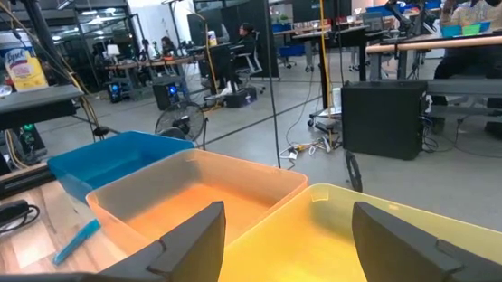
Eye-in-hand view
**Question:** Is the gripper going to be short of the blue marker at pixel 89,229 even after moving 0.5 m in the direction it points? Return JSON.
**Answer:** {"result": false}

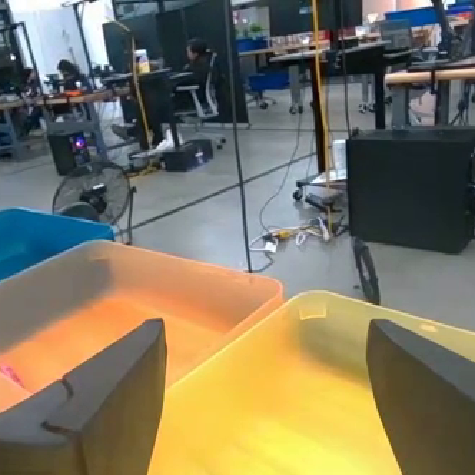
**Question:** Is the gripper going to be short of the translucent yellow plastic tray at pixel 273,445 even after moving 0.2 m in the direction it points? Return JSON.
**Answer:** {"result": false}

